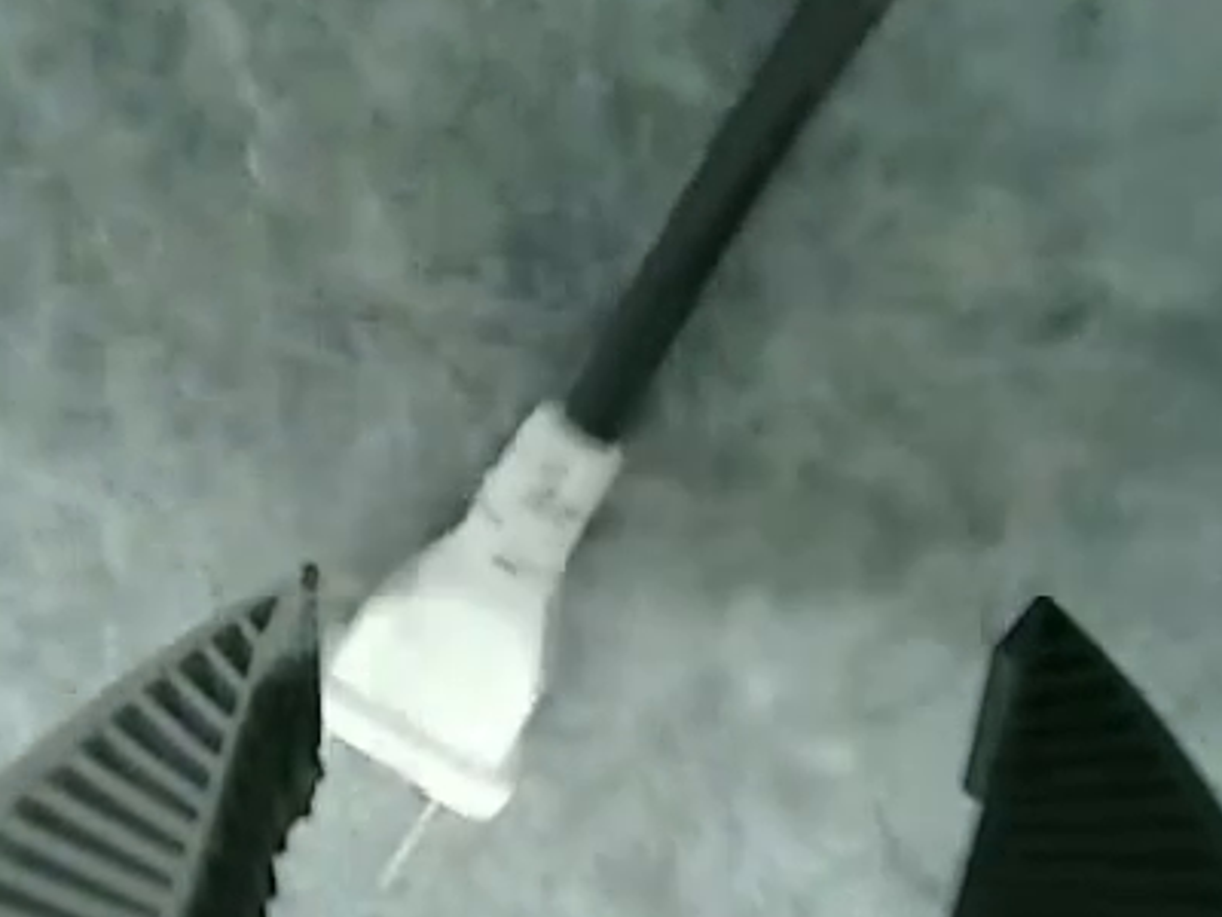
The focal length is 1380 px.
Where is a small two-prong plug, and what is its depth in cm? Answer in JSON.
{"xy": [444, 658], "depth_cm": 13.7}
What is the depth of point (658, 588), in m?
0.140
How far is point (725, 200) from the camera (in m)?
0.120
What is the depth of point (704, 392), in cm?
13.1
